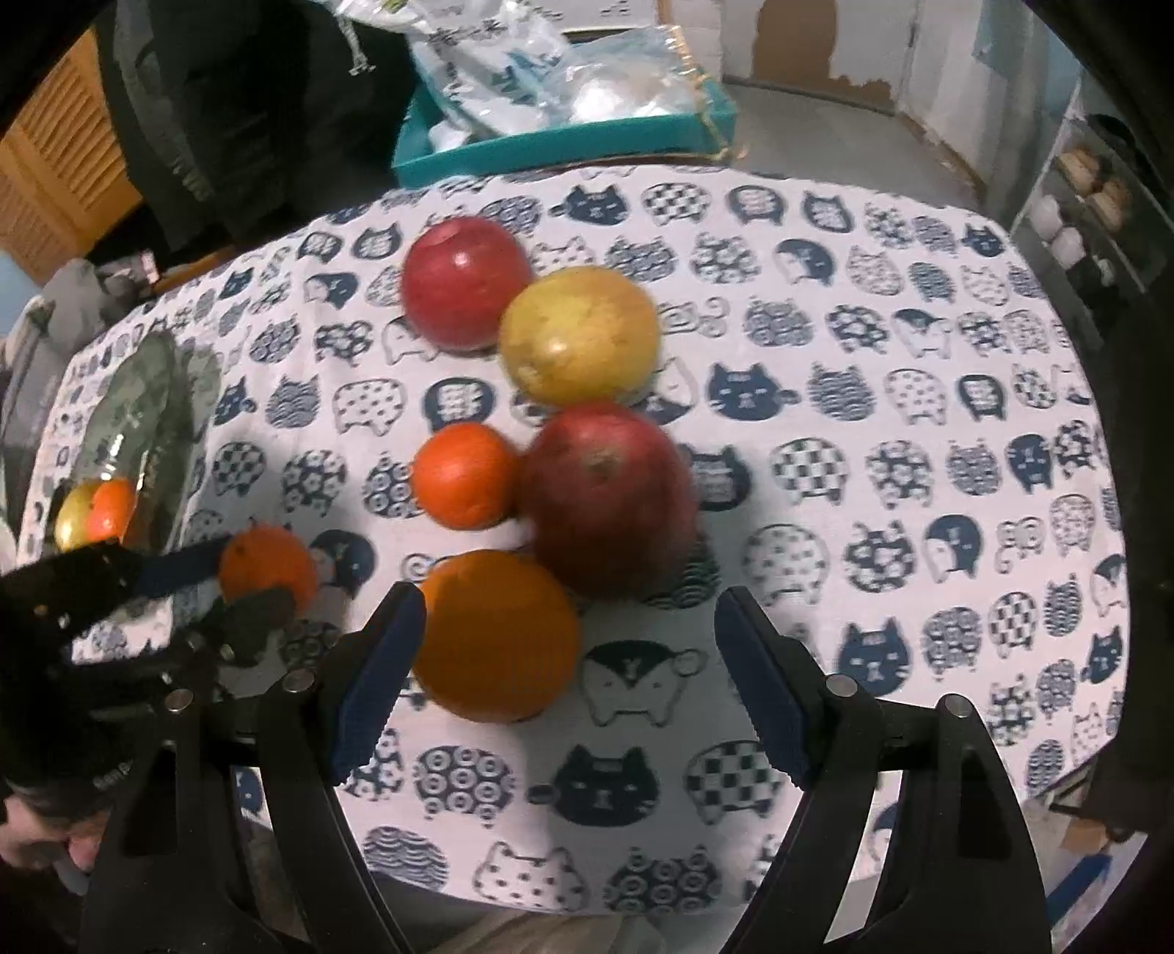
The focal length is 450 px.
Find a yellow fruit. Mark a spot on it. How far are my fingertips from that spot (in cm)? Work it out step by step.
Where the fingertips would meet: at (571, 599), depth ≈ 12.9 cm
Yellow fruit: at (579, 344), depth ≈ 16.1 cm
Forward = object depth - fingertip depth = 16.1 - 12.9 = 3.2 cm
Right of the fingertips ≈ 0.3 cm
Down from the fingertips ≈ -8.4 cm
Straight-line distance = √(forward² + right² + down²) = √(3.2² + 0.3² + (-8.4)²) = 9.0 cm
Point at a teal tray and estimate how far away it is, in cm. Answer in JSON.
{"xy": [557, 144], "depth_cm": 34.7}
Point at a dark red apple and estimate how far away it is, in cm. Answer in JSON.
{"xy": [608, 495], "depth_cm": 14.4}
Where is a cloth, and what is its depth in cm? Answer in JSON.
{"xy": [916, 439], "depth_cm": 18.7}
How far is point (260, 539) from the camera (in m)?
0.152
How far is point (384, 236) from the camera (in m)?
0.269
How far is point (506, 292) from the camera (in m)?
0.197
